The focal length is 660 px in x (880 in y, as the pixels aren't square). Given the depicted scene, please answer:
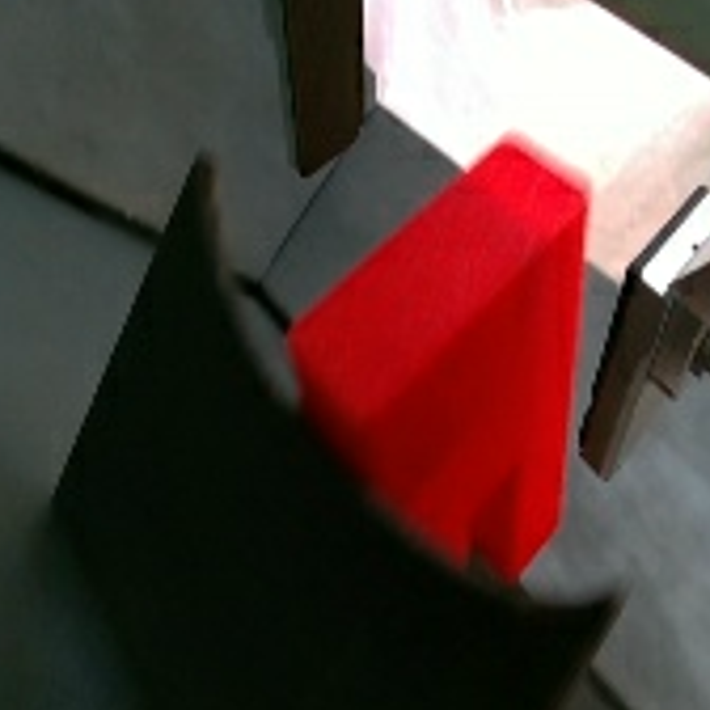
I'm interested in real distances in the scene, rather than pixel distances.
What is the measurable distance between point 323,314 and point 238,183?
13.79 inches

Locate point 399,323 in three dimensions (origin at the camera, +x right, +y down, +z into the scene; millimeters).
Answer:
(8, -4, 123)

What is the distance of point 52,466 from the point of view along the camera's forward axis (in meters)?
0.181

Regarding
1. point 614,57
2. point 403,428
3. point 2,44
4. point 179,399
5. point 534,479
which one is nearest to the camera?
point 403,428

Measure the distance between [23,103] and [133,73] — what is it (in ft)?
0.236

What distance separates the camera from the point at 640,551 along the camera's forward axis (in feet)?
1.085

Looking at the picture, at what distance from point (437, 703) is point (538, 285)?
0.063 meters

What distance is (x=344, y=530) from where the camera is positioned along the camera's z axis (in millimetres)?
118

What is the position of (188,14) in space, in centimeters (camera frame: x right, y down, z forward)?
(-10.6, -16.3, 44.1)

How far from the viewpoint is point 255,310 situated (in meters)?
0.451

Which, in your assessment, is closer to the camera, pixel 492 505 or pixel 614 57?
pixel 492 505

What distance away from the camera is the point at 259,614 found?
0.127 meters

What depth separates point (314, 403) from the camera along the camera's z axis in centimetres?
12.1

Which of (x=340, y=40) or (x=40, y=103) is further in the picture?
(x=40, y=103)

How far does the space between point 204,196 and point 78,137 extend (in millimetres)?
244

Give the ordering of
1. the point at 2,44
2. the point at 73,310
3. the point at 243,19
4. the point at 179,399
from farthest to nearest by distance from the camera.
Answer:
the point at 243,19 → the point at 2,44 → the point at 73,310 → the point at 179,399

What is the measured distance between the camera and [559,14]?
2.162 feet

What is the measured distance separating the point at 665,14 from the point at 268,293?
40.5 centimetres

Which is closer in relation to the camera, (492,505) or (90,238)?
(492,505)

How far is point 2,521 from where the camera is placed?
15.4 centimetres

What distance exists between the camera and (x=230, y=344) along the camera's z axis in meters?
0.142

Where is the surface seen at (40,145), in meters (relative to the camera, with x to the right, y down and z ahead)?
(-0.158, -0.079, 0.349)

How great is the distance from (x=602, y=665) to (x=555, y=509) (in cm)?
13.9
